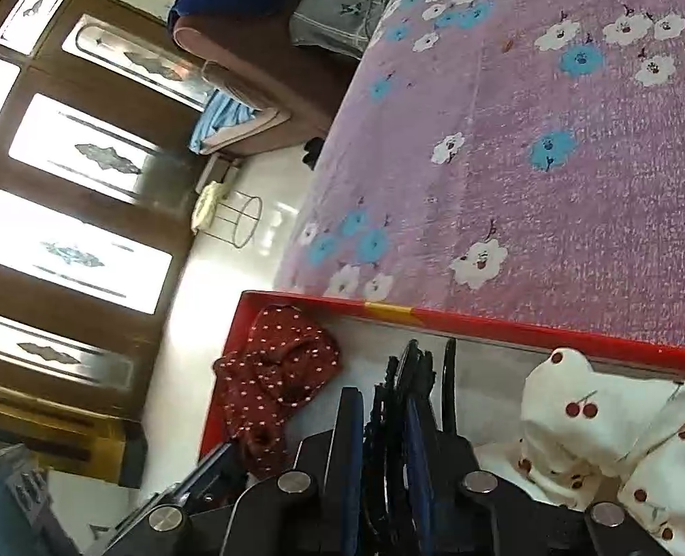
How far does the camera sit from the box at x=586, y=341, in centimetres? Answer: around 10.4 centimetres
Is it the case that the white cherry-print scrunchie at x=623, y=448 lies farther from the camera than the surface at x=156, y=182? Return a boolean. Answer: false
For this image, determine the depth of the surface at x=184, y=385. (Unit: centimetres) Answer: around 260.7 centimetres
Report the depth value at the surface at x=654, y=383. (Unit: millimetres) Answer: around 78 millimetres
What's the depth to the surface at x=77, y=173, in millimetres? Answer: around 2744 millimetres
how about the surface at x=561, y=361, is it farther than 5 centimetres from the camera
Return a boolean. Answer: true
